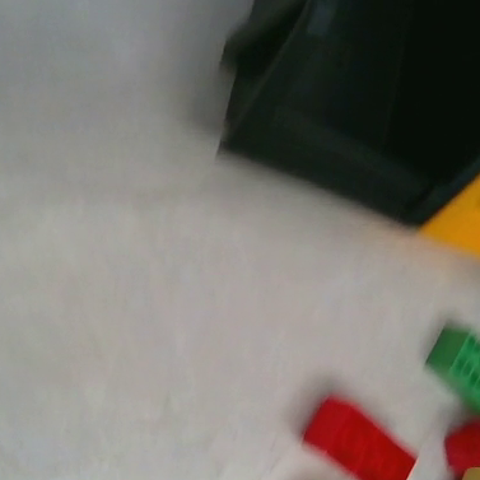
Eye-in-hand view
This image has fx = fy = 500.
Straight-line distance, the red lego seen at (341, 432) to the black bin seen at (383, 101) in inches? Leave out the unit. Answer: 7.4
